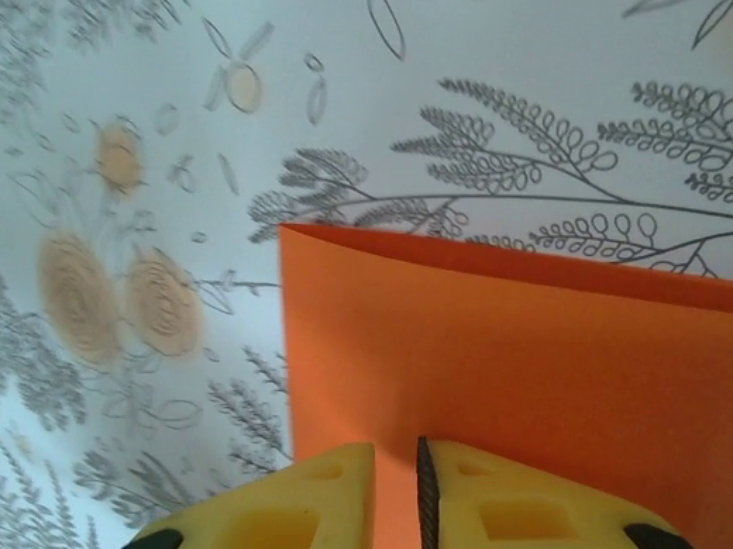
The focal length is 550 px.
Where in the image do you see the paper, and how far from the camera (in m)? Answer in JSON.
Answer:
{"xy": [573, 356], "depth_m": 0.080}

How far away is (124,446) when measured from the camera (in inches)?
6.96

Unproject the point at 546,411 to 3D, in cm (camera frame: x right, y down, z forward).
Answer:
(2.8, 2.1, 8.5)

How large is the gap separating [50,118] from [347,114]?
100 mm

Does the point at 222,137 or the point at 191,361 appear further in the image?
the point at 191,361

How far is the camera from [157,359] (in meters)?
0.153

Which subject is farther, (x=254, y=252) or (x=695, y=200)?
(x=254, y=252)

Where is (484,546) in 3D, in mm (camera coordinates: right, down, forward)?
(13, 29, 59)

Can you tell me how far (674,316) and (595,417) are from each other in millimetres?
20

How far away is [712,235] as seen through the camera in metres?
0.070

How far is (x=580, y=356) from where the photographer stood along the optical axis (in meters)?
0.080

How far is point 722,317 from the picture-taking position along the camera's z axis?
0.069 meters

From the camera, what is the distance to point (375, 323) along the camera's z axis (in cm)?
9.9

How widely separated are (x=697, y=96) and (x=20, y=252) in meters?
0.193

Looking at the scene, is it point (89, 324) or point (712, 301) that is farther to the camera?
point (89, 324)

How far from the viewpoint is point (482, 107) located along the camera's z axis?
8.3 centimetres

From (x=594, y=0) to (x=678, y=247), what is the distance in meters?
0.035

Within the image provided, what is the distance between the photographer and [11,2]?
0.482 feet
